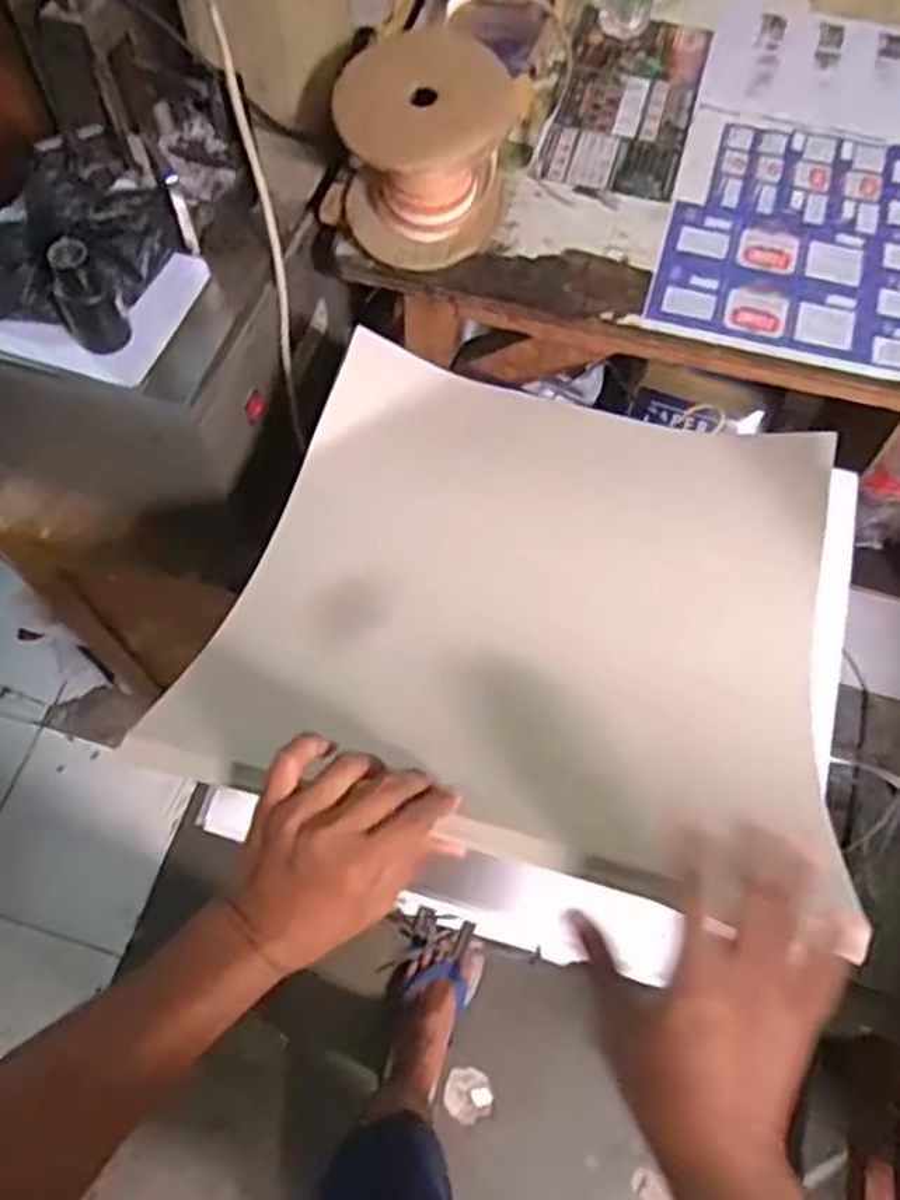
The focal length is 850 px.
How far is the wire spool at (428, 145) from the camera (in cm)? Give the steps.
Opposite edges: (430, 23), (430, 271)
Actual size ≈ 21.6 cm
Size in the image = 271 - 23 = 248 px
Depth = focal length · actual size / size in the image = 850 · 21.6 / 248 = 74.0 cm
